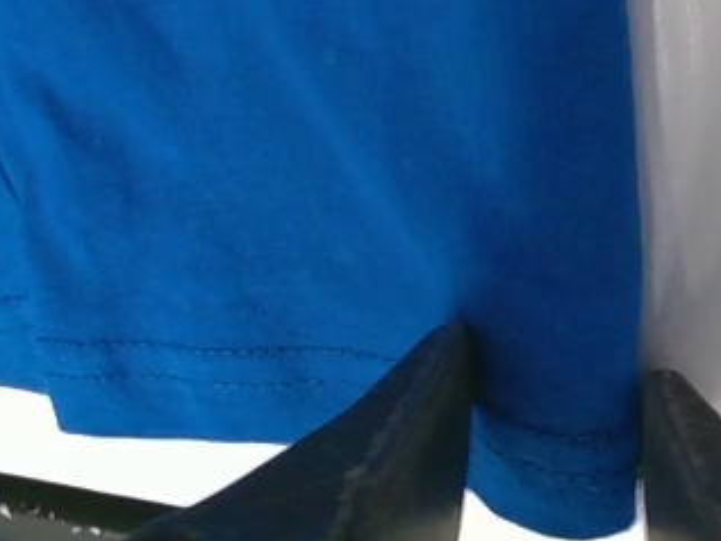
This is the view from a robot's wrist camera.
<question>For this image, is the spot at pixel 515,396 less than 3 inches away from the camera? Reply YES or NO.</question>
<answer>NO</answer>
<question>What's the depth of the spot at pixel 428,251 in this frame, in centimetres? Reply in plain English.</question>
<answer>The spot at pixel 428,251 lies at roughly 14.3 centimetres from the camera.</answer>
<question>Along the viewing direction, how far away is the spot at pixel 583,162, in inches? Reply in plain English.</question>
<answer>Along the camera's viewing axis, the spot at pixel 583,162 is 5.0 inches out.</answer>
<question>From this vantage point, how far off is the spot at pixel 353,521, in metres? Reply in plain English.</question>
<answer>The spot at pixel 353,521 has a depth from the camera of 0.086 metres.</answer>
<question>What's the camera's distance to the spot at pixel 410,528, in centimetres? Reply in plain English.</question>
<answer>The camera is separated from the spot at pixel 410,528 by 8.7 centimetres.</answer>
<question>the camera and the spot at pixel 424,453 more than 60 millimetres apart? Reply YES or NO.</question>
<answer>YES</answer>
